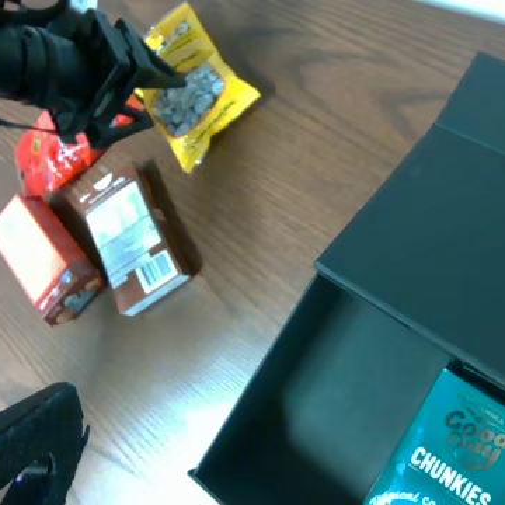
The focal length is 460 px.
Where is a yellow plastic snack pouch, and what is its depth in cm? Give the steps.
Pixel: (195, 110)
Opposite edges: (151, 114), (221, 59)
Size in pixels = √((221 - 151)² + (114 - 59)²) = 89 px
Physical size ≈ 9.3 cm
Distance = focal length × physical size / size in pixels = 460 × 9.3 / 89 = 48.1 cm
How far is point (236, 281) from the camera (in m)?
0.442
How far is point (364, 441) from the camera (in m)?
0.371
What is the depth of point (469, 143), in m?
0.388
